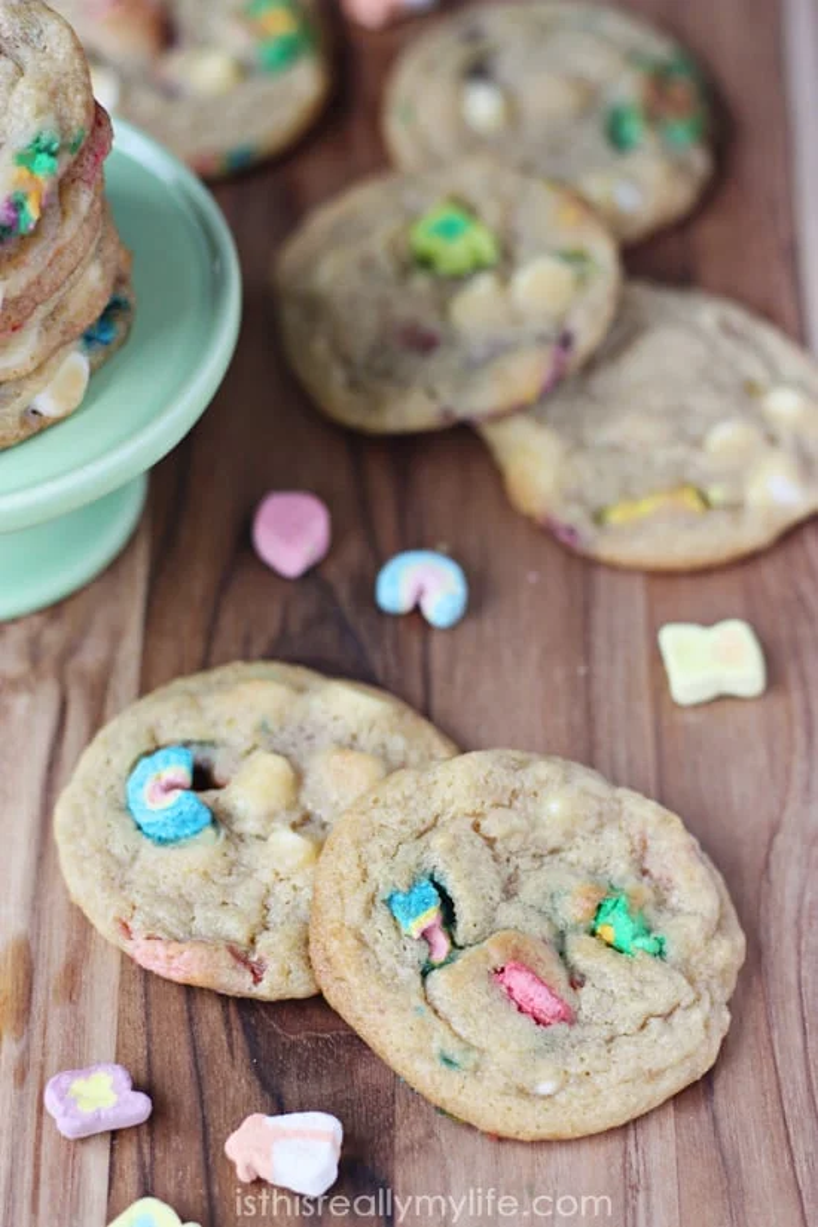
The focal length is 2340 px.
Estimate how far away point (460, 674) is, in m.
0.40
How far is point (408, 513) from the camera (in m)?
0.42
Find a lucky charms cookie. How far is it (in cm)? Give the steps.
Position in the image: (525, 943)
Edges: (323, 854), (725, 1029)
Size in pixels = √((725 - 323)² + (1029 - 854)²) = 438 px
Physical size ≈ 6.6 cm
Distance from the camera = focal length × physical size / size in pixels = 2340 × 6.6 / 438 = 35.3 cm
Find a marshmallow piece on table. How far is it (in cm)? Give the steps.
Position in the image: (289, 1150)
Edges: (225, 1147), (339, 1153)
Size in pixels = √((339 - 225)² + (1153 - 1147)²) = 114 px
Physical size ≈ 1.7 cm
Distance from the camera = focal length × physical size / size in pixels = 2340 × 1.7 / 114 = 34.9 cm
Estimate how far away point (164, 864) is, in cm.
36.1
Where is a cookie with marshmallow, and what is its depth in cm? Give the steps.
Position in the image: (228, 817)
Edges: (109, 939), (356, 686)
Size in pixels = √((356 - 109)² + (939 - 686)²) = 354 px
Physical size ≈ 5.6 cm
Distance from the camera = focal length × physical size / size in pixels = 2340 × 5.6 / 354 = 37.0 cm
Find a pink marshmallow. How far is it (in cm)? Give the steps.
Position in the image: (292, 531)
Edges: (287, 579), (295, 491)
Size in pixels = √((295 - 287)² + (579 - 491)²) = 88 px
Physical size ≈ 1.6 cm
Distance from the camera = focal length × physical size / size in pixels = 2340 × 1.6 / 88 = 42.5 cm
